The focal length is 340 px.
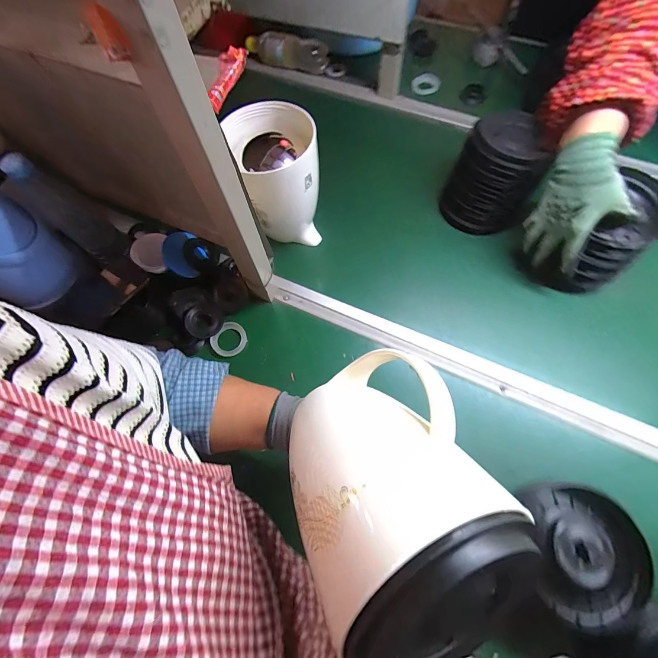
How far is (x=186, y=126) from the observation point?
32.0 cm

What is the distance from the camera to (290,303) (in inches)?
22.82

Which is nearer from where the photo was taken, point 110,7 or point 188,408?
point 110,7

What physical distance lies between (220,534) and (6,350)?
18.8cm

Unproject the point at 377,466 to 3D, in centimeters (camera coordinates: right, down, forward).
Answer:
(4.2, 11.7, 28.6)

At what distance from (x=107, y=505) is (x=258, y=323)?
38.4 centimetres

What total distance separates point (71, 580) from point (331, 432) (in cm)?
20.3

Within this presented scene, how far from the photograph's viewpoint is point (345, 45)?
65.9 centimetres

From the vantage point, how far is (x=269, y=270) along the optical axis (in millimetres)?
518

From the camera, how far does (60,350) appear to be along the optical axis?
0.682 ft

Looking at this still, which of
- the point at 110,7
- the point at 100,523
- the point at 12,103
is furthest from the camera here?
the point at 12,103

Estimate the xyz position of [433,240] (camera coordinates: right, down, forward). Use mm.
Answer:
(194, -164, 622)

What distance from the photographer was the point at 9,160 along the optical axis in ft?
1.330

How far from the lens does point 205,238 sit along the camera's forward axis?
0.548 meters

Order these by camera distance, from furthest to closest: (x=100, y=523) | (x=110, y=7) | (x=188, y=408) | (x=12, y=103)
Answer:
(x=12, y=103) → (x=188, y=408) → (x=110, y=7) → (x=100, y=523)

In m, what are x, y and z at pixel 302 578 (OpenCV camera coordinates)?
(-0.031, 0.292, 0.392)

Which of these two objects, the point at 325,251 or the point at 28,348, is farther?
the point at 325,251

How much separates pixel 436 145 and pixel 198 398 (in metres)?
0.583

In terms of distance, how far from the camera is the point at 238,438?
38.0cm

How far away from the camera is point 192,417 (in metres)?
0.369

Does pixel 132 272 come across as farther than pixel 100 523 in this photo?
Yes

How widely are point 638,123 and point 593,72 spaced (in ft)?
0.288

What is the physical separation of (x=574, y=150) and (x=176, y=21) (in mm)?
480
